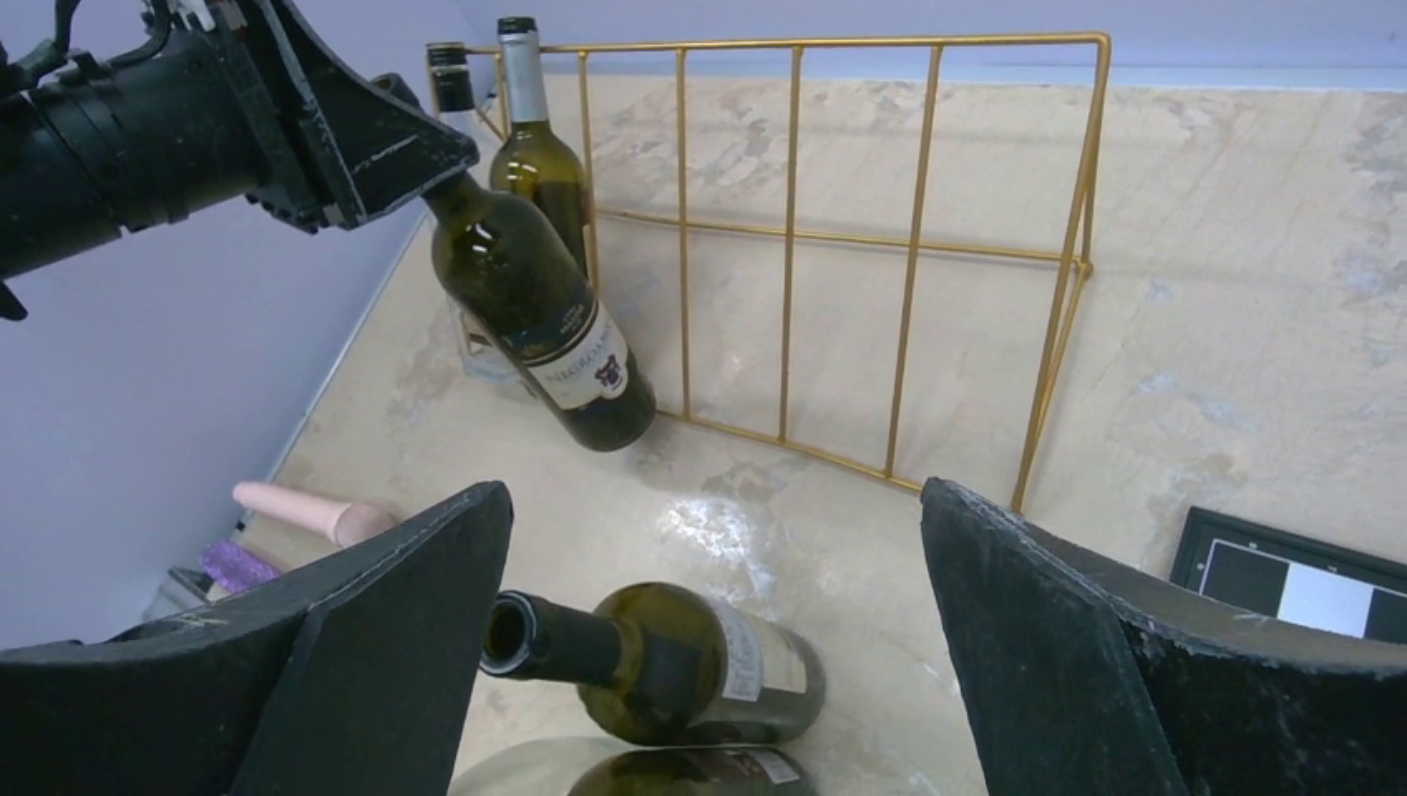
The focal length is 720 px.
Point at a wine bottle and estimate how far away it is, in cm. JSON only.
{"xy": [691, 672], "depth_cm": 31.5}
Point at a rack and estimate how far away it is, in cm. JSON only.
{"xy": [1032, 40], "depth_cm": 36.1}
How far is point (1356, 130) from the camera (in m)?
0.48
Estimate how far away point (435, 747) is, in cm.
9.9
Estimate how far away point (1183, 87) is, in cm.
54.7
